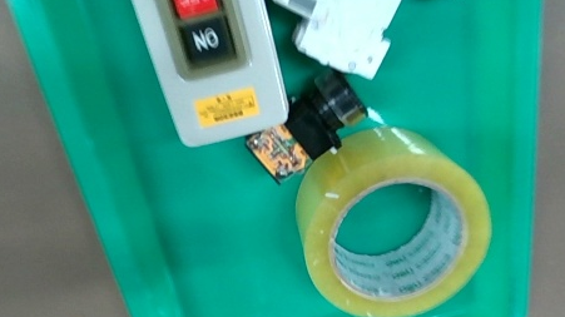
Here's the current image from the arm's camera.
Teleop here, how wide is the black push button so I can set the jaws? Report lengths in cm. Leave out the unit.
2.1
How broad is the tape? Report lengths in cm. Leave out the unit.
10.7
